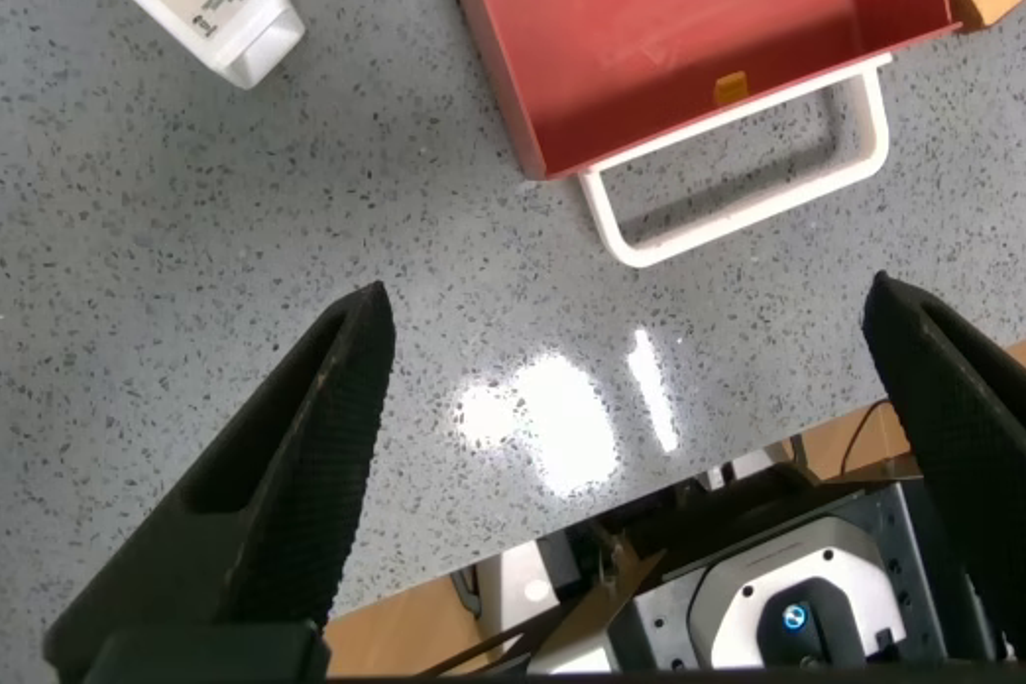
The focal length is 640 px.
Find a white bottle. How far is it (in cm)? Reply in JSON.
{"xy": [228, 14], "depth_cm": 23.3}
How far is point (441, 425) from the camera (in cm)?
31.7
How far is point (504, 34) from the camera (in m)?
0.292
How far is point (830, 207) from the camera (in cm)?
34.2
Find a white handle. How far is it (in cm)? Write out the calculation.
Pixel: (765, 203)
Edge pixels: (596, 224), (883, 110)
Apparent span = √((883 - 596)² + (224 - 110)²) = 309 px
Actual span ≈ 15.0 cm
Distance = focal length · actual span / apparent span = 640 · 15.0 / 309 = 31.1 cm
